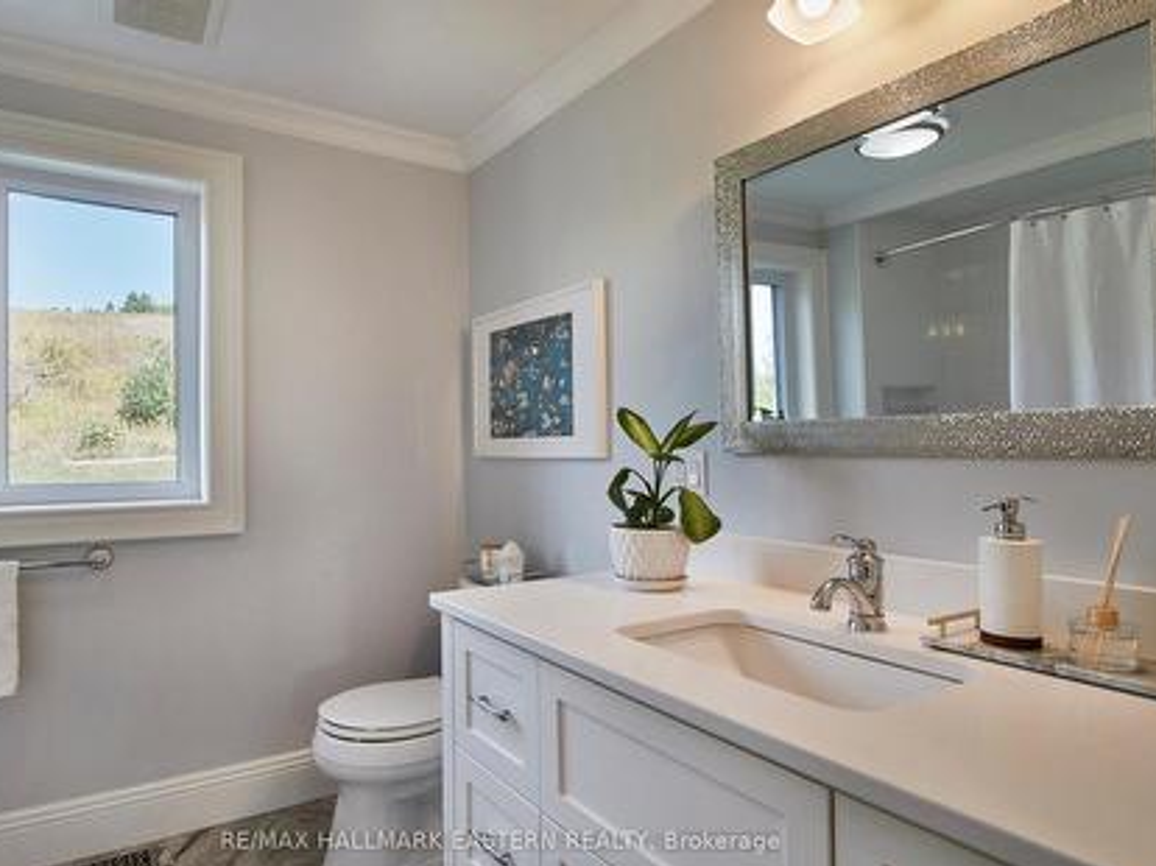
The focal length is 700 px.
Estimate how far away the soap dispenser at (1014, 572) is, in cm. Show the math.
Endpoints: (1011, 496), (1011, 648)
Real span ≈ 20.5 cm
Apparent span = 648 − 496 = 152 px
Distance from the camera = focal length × real span ÷ apparent span = 700 × 20.5 ÷ 152 = 94.4 cm
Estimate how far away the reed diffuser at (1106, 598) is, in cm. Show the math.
Endpoints: (1119, 518), (1105, 631)
Real span ≈ 14.3 cm
Apparent span = √((1119 − 1105)² + (631 − 518)²) = 114 px
Distance from the camera = focal length × real span ÷ apparent span = 700 × 14.3 ÷ 114 = 87.8 cm
